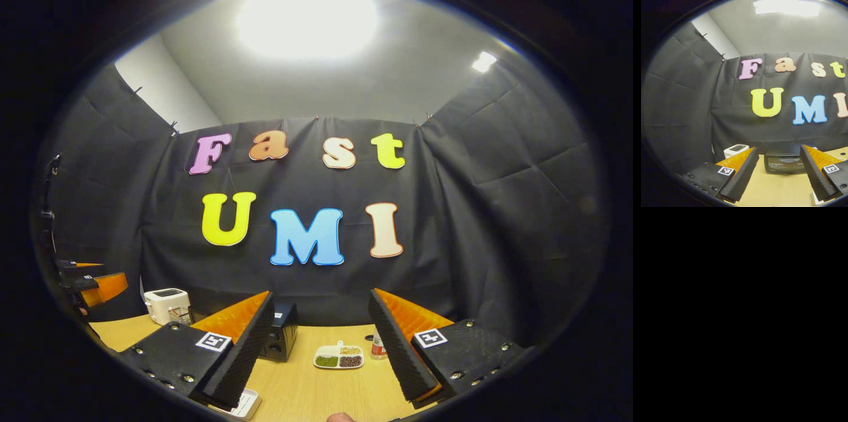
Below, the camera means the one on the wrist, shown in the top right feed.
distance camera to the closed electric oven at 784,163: 40.8 centimeters
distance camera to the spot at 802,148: 11.0 centimeters
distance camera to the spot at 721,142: 102.0 centimeters
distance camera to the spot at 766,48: 202.7 centimeters
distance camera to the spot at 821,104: 69.4 centimeters
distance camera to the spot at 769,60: 112.1 centimeters
